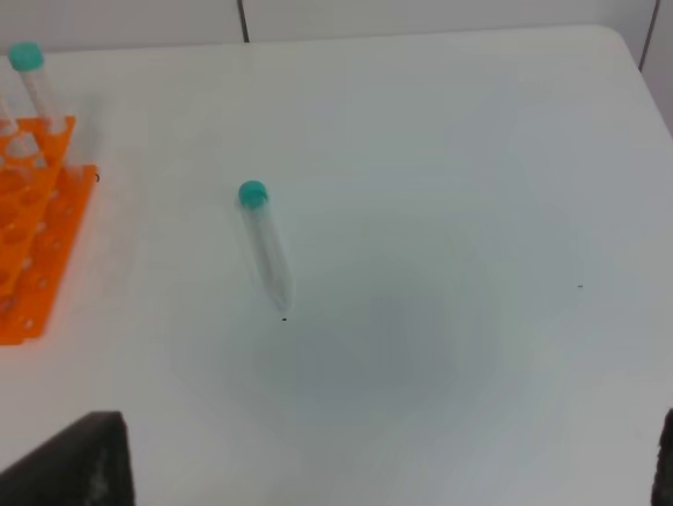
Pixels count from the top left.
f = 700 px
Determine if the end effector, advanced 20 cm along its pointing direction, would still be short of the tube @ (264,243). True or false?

True

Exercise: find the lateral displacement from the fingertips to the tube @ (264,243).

Left 6.9 cm

